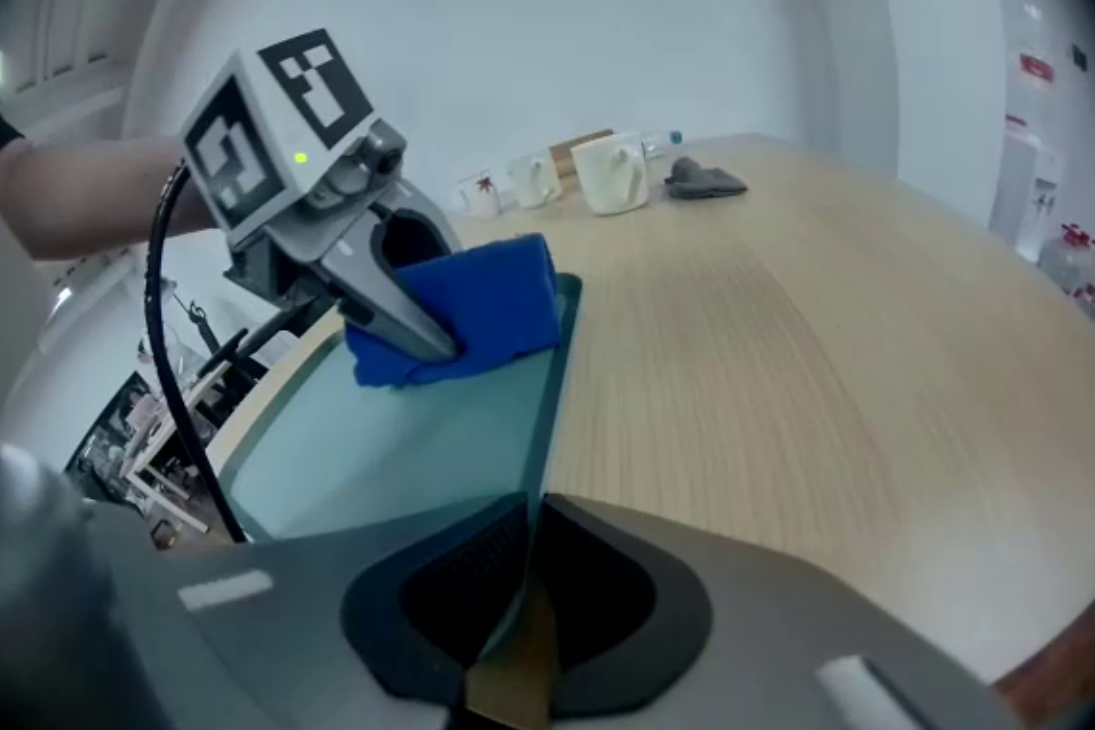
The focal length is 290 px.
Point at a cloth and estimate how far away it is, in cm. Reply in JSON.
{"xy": [467, 312], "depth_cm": 16.3}
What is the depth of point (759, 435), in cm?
9.6
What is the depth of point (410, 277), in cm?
15.6
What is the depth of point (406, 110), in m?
0.712
